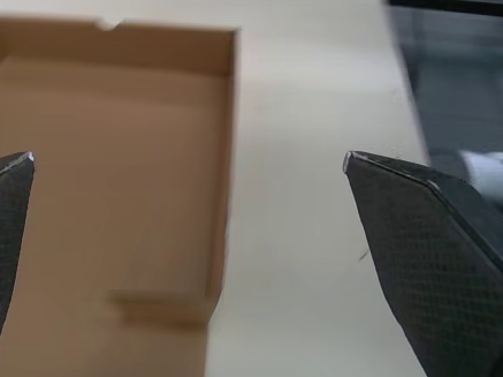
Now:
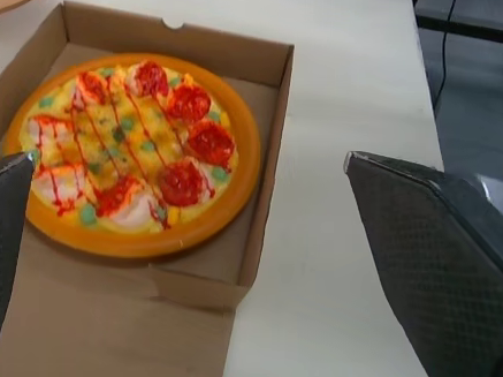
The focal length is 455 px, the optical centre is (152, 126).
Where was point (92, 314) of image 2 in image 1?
[51, 345]
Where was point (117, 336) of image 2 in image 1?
[79, 367]
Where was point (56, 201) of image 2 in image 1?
hidden
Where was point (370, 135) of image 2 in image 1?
[340, 121]
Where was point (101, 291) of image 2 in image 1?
[60, 318]
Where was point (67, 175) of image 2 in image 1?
hidden
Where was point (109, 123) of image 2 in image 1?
moved
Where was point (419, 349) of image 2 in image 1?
on the gripper
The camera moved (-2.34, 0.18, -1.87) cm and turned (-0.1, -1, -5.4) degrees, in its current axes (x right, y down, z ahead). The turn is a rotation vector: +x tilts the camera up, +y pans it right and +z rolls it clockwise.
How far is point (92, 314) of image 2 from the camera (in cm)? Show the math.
In image 1: (51, 345)
Lens distortion: small
Without the rotation = (51, 345) rotated by (0.1, 1, 5.4) degrees = (39, 333)
Parallax in x = 39 - 92 = -53 px
Pixels from centre = 39 - 152 = -113 px
Depth = (focal length * move right - pixels from centre * move ahead) / parallax = (455 * (-2.34) - (-113) * (-1.87)) / (-53) = (-1064.7 - 211.31) / (-53) = -1276.01 / (-53) = 24.1 cm
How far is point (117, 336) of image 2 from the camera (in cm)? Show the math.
In image 1: (79, 367)
Lens distortion: small
Without the rotation = (79, 367) rotated by (0.1, 1, 5.4) degrees = (65, 358)
Parallax in x = 65 - 117 = -52 px
Pixels from centre = 65 - 152 = -87 px
Depth = (focal length * move right - pixels from centre * move ahead) / parallax = (455 * (-2.34) - (-87) * (-1.87)) / (-52) = (-1064.7 - 162.69) / (-52) = -1227.39 / (-52) = 23.6 cm
